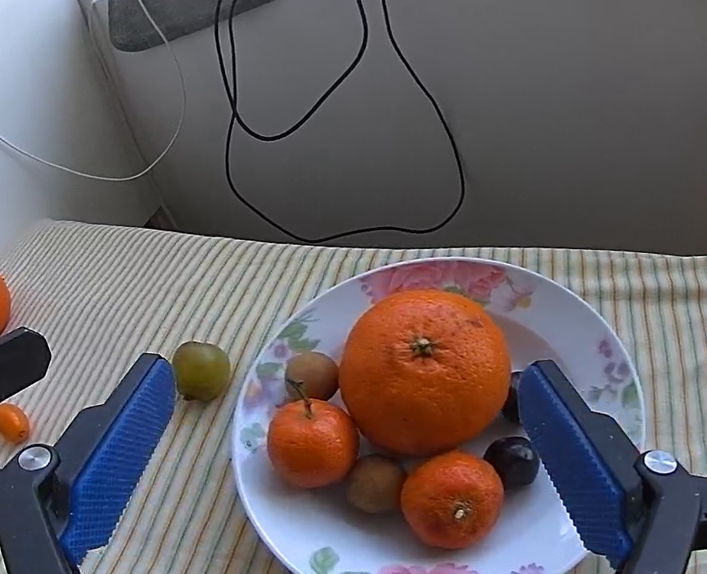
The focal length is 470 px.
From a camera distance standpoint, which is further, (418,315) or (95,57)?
(95,57)

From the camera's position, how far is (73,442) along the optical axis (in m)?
0.075

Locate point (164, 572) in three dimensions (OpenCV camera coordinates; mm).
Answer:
(-87, 138, 180)

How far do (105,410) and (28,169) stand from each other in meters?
0.484

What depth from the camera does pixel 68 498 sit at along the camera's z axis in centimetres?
6.4

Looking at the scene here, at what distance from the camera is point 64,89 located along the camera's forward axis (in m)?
0.448

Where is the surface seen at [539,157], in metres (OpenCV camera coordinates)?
(0.186, -0.125, 0.430)

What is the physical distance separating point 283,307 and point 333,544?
15.7cm

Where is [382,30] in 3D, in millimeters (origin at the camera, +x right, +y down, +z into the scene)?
(27, -230, 378)

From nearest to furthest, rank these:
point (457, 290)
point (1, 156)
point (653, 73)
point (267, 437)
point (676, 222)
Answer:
point (267, 437) → point (457, 290) → point (653, 73) → point (1, 156) → point (676, 222)

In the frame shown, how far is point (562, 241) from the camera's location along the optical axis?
49.2 centimetres

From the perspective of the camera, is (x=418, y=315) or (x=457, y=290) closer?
(x=418, y=315)

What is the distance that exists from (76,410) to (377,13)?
394 mm

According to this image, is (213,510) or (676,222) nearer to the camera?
(213,510)

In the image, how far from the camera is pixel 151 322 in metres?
0.294

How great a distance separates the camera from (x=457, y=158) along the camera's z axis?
460 millimetres

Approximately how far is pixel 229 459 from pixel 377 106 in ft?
1.161

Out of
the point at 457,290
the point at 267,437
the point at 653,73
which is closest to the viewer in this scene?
the point at 267,437

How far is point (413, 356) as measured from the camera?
0.176m

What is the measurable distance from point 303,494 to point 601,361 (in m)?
0.143

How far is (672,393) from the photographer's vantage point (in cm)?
19.6

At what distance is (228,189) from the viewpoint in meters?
0.573

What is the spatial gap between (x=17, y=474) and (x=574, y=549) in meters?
0.166
